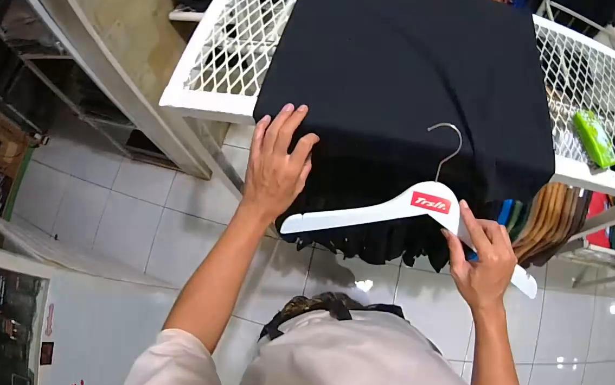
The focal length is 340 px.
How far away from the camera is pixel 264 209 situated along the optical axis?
46.9 centimetres

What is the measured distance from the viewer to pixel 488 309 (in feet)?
1.265

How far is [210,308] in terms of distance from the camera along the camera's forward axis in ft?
1.332

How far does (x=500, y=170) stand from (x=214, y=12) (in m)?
0.583

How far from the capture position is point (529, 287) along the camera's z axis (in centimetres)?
42.1

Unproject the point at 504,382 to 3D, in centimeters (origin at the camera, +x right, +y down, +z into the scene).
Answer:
(26.3, 27.0, 34.9)

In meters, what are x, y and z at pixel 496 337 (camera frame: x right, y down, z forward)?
(0.255, 0.206, 0.378)

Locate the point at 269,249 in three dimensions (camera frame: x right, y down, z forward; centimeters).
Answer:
(-17.1, 25.2, 148.1)

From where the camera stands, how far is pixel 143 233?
157.7 centimetres

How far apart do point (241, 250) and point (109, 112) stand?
1291 millimetres

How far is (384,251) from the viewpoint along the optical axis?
860 mm

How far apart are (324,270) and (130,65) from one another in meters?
1.134

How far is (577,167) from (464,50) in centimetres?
28.0

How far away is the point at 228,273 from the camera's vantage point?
436 mm

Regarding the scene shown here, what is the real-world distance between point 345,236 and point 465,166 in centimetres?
42.9

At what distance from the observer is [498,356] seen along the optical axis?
0.369 metres

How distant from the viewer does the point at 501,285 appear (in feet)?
1.260
